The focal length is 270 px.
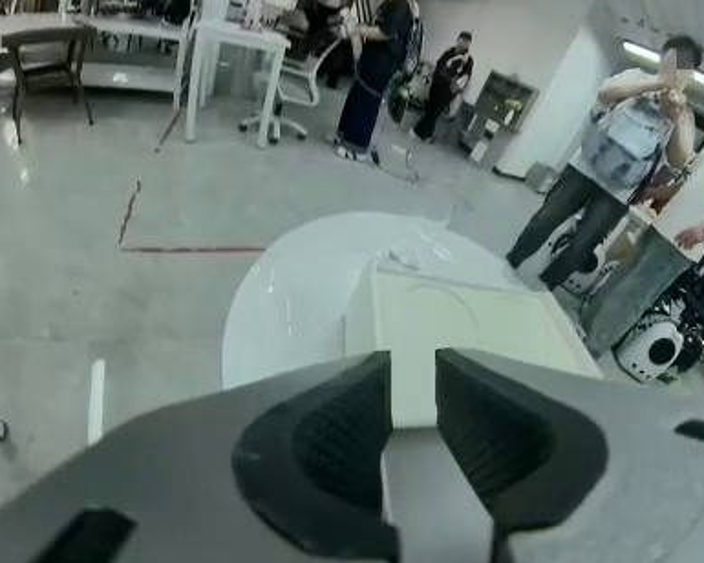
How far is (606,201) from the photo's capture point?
0.953 m

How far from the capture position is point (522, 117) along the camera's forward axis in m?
2.735

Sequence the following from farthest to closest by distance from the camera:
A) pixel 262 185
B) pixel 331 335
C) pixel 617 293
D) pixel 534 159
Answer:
pixel 534 159 > pixel 262 185 > pixel 617 293 > pixel 331 335

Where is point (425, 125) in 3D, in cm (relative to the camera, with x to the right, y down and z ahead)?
(92.8, -206.9, 319.1)

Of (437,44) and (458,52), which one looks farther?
(437,44)

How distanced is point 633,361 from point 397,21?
2.796 metres

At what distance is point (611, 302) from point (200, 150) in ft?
8.513

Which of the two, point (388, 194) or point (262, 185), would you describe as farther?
point (388, 194)

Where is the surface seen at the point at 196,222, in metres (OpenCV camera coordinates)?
(-0.768, -0.260, 1.297)

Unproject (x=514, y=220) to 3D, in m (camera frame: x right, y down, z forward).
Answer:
(1.588, -0.558, 2.365)

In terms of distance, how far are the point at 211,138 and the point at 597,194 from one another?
8.120ft

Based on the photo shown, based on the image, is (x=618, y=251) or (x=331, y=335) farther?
(x=618, y=251)

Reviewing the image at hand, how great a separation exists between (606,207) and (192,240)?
1.984m

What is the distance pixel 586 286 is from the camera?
161.1cm

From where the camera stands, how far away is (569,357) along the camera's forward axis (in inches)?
9.71

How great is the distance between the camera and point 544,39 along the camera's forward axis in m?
2.122

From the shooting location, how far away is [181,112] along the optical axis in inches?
74.96

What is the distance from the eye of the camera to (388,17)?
4.502 feet

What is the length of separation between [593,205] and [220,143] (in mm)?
2372

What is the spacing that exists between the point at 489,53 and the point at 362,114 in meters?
2.897

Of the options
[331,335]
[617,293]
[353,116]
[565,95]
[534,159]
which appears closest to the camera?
[331,335]

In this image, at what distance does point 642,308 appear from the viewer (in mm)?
930

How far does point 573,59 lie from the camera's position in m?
2.049
